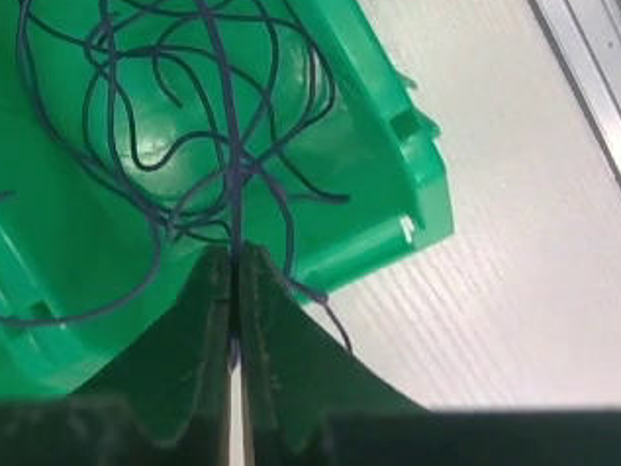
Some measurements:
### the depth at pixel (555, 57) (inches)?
Looks like 11.2 inches.

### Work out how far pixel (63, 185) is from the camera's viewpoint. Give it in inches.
Pixel (63, 185) sits about 9.9 inches away.

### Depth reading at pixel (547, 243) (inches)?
Its depth is about 11.8 inches.

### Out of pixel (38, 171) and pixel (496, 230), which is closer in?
Pixel (38, 171) sits closer.

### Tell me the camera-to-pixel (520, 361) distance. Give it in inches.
Depth: 12.5 inches.

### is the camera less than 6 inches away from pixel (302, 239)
no

